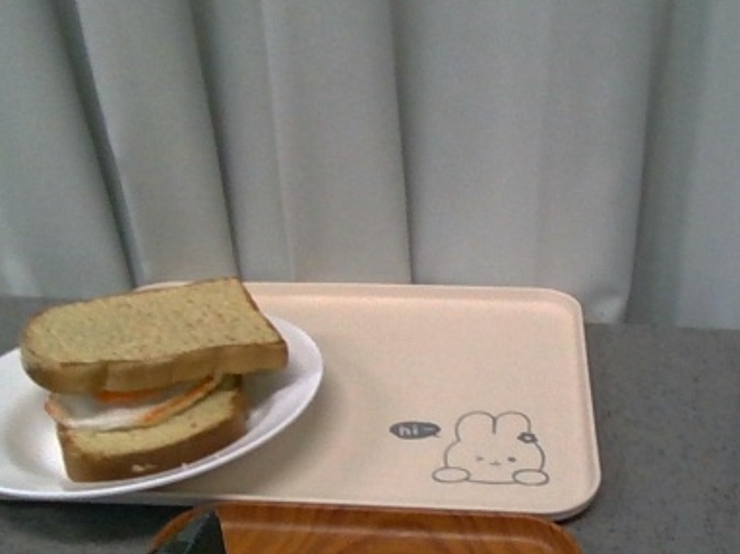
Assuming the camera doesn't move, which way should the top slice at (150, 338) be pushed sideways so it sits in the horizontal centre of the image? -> right
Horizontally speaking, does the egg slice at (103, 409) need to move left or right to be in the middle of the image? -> right
